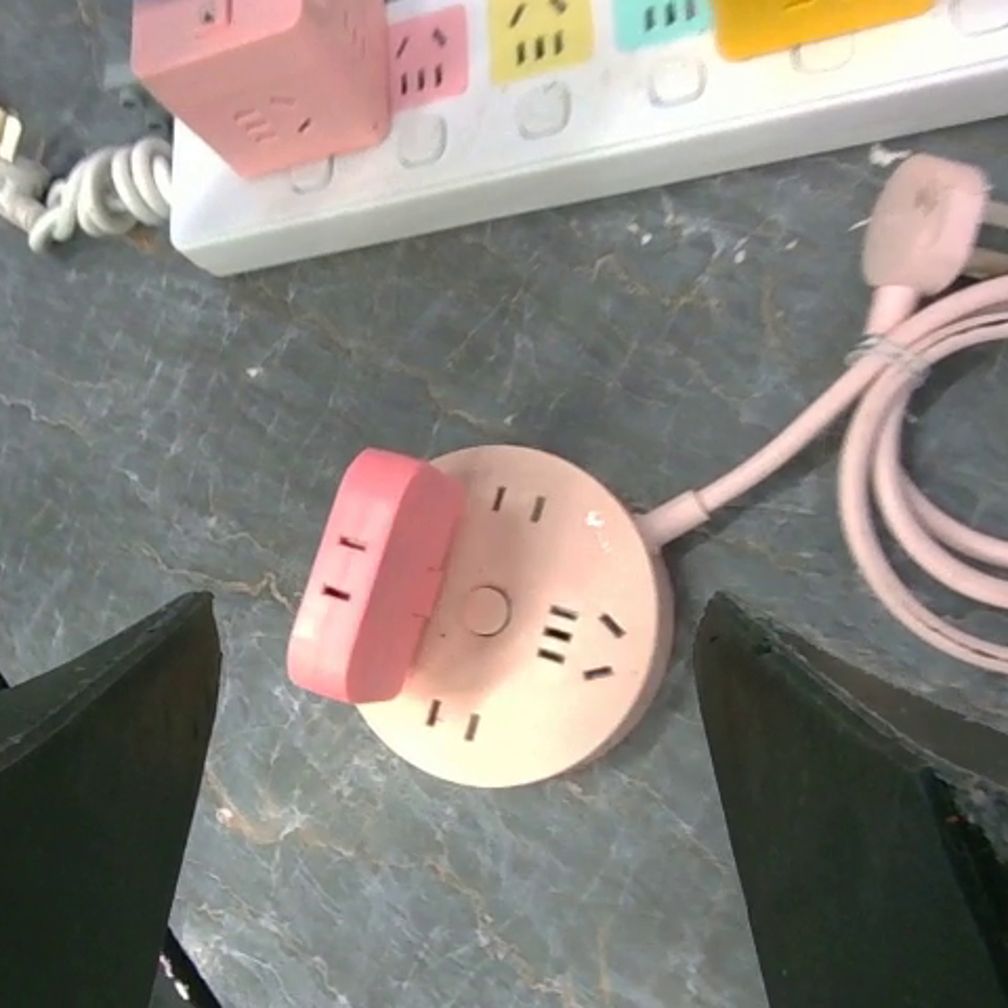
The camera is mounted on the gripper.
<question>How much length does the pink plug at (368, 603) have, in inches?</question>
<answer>~2.4 inches</answer>
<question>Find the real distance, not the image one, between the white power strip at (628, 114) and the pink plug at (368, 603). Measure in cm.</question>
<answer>~17.2 centimeters</answer>
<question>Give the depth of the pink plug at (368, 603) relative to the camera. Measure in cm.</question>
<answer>~21.9 centimeters</answer>
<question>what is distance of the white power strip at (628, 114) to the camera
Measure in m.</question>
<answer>~0.278 meters</answer>
